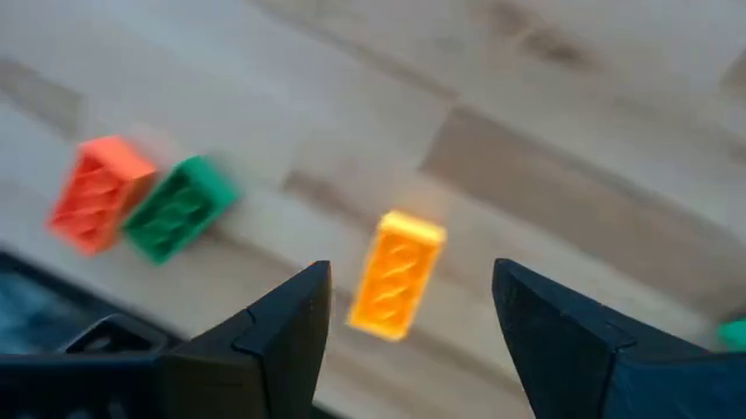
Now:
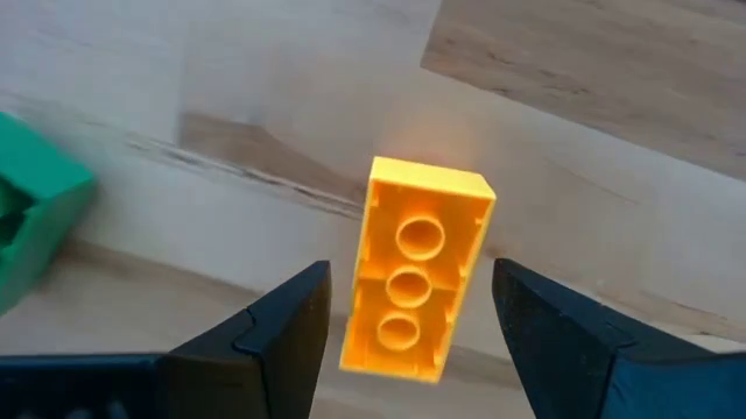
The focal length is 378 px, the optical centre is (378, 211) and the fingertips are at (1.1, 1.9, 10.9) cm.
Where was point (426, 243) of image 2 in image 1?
[406, 258]
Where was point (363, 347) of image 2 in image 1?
[361, 315]
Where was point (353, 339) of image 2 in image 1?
[357, 310]
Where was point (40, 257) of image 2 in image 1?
[200, 234]
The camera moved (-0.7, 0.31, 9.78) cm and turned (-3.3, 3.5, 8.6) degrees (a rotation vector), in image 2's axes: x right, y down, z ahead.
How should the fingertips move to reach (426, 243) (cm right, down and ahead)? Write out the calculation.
Match in image 1: (406, 258)
Lens distortion: small
With the camera's turn undone = (406, 258) rotated by (3.3, -3.5, -8.6) degrees = (388, 233)
Disparity in x = 388 - 426 = -38 px
Pixels from centre = 388 - 378 = 10 px
Depth = (focal length · move right - pixels from centre · move ahead) / disparity = (378 · (-0.7) - 10 · 9.78) / (-38) = (-264.6 - 97.8) / (-38) = -362.4 / (-38) = 9.5 cm
Right of the camera = (x - centre x) · depth / focal length = (426 - 378) · 9.5 / 378 = 1.2 cm
Down from the camera = (y - centre y) · depth / focal length = (243 - 211) · 9.5 / 378 = 0.8 cm
From the fingertips = (right, down, depth) - fingertips = (1.2, 0.8, 9.5) - (1.1, 1.9, 10.9) = (0.1, -1.1, -1.4) cm
Between the fingers? maybe
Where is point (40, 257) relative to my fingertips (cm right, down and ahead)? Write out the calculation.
Match in image 1: (200, 234)
Lens distortion: small
With the camera's turn undone = (200, 234) rotated by (3.3, -3.5, -8.6) degrees = (176, 241)
Disparity in x = 176 - 40 = 136 px
Pixels from centre = 176 - 378 = -202 px
Depth = (focal length · move right - pixels from centre · move ahead) / disparity = (378 · (-0.7) - (-202) · 9.78) / 136 = (-264.6 - (-1975.56)) / 136 = 1710.96 / 136 = 12.6 cm
Right of the camera ≈ -11.5 cm
Down from the camera ≈ 1.6 cm
From the fingertips = (right, down, depth) - fingertips = (-11.5, 1.6, 12.6) - (1.1, 1.9, 10.9) = (-12.6, -0.3, 1.7) cm
Between the fingers? no
